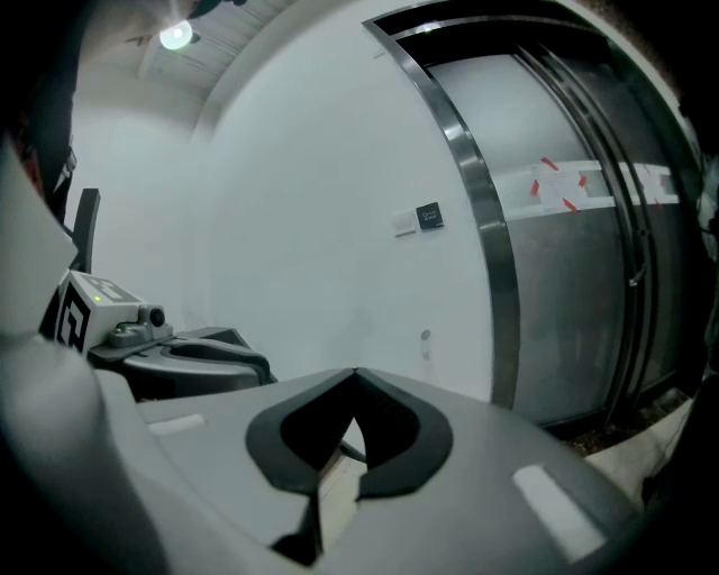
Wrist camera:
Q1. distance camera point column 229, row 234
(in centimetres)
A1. 124.5 centimetres.

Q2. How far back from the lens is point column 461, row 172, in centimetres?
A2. 49.0 centimetres.

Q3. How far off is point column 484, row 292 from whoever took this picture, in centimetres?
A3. 51.6 centimetres.

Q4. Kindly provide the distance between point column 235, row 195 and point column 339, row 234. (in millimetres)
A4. 1206 millimetres.

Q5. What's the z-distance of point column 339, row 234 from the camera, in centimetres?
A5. 75.0 centimetres.

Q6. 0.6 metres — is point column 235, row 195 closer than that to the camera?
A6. No.

